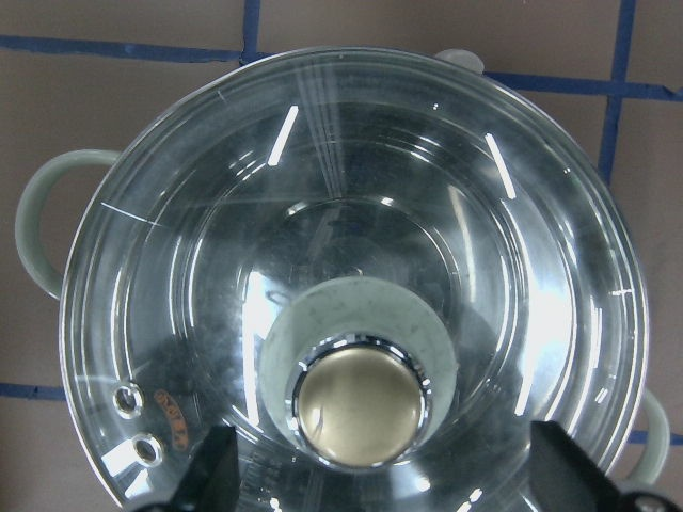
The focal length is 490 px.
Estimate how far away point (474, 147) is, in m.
0.217
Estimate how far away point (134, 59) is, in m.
0.320
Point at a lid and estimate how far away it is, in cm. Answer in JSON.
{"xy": [418, 264], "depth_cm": 28.6}
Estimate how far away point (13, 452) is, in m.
0.353
